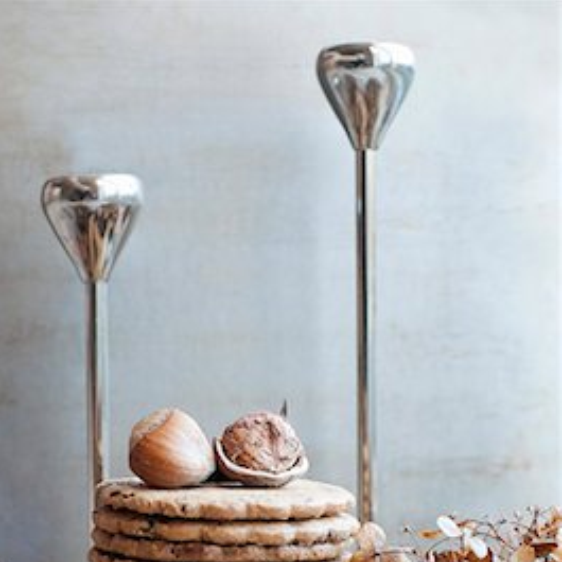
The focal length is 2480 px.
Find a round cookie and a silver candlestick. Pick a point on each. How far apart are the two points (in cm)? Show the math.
Round cookie: at (230, 529), depth: about 56.4 cm
Silver candlestick: at (367, 126), depth: about 66.5 cm
Gap in the image plane: about 11.2 cm
Depth gap = 66.5 - 56.4 = 10.1 cm
Straight-line distance = sqrt(gap in the image plane^2 + depth gap^2) = sqrt(11.2^2 + 10.1^2) = 15.1 cm
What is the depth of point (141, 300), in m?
0.703
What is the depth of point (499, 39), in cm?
70.7
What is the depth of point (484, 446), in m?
0.720
